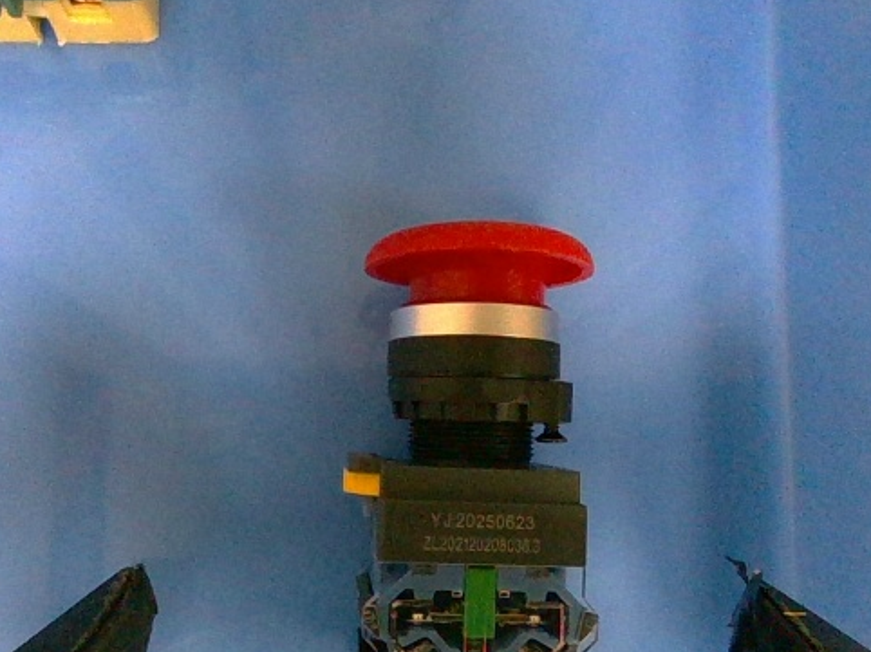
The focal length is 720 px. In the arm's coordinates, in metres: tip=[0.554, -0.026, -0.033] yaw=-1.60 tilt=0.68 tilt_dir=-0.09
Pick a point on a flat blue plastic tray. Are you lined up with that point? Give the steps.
Flat blue plastic tray: at (65, 378)
Where the gripper would land if it went straight down: (432, 574)
Gap right in the picture ≈ -0.065 m
Gap up in the picture ≈ 0.032 m
Picture right, in the arm's axes = (cos(yaw), sin(yaw)) = (cos(-1.60), sin(-1.60)) = (-0.029, -1.000)
Picture up, in the arm's axes = (-sin(yaw), cos(yaw)) = (1.000, -0.029)
Move = gap right × picture right + gap up × picture up = -0.065 × (-0.029, -1.000) + 0.032 × (1.000, -0.029) = (0.034, 0.064) m
Target = tip + move = (0.554, -0.026) + (0.034, 0.064) = (0.588, 0.038) m
Distance to move = √(0.034² + 0.064²) = 0.072 m
Lined up (within 0.02 m)? 0.072 ≥ 0.02, so no
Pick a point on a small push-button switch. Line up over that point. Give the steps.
Small push-button switch: at (479, 522)
Where the gripper would land if it went straight down: (432, 574)
Gap right in the picture ≈ 0.006 m
Gap up in the picture ≈ 0.007 m
Picture right, in the arm's axes = (cos(yaw), sin(yaw)) = (cos(-1.60), sin(-1.60)) = (-0.029, -1.000)
Picture up, in the arm's axes = (-sin(yaw), cos(yaw)) = (1.000, -0.029)
Move = gap right × picture right + gap up × picture up = 0.006 × (-0.029, -1.000) + 0.007 × (1.000, -0.029) = (0.007, -0.006) m
Target = tip + move = (0.554, -0.026) + (0.007, -0.006) = (0.561, -0.032) m
Distance to move = √(0.007² + (-0.006)²) = 0.009 m
Lined up before the move (within 0.02 m)? 0.009 < 0.02, so yes
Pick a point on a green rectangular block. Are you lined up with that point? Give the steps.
Green rectangular block: at (20, 6)
Where the gripper would land if it went straight down: (432, 574)
Gap right in the picture ≈ -0.072 m
Gap up in the picture ≈ 0.095 m
Picture right, in the arm's axes = (cos(yaw), sin(yaw)) = (cos(-1.60), sin(-1.60)) = (-0.029, -1.000)
Picture up, in the arm's axes = (-sin(yaw), cos(yaw)) = (1.000, -0.029)
Move = gap right × picture right + gap up × picture up = -0.072 × (-0.029, -1.000) + 0.095 × (1.000, -0.029) = (0.097, 0.069) m
Target = tip + move = (0.554, -0.026) + (0.097, 0.069) = (0.651, 0.043) m
Distance to move = √(0.097² + 0.069²) = 0.119 m
Lined up (within 0.02 m)? 0.119 ≥ 0.02, so no
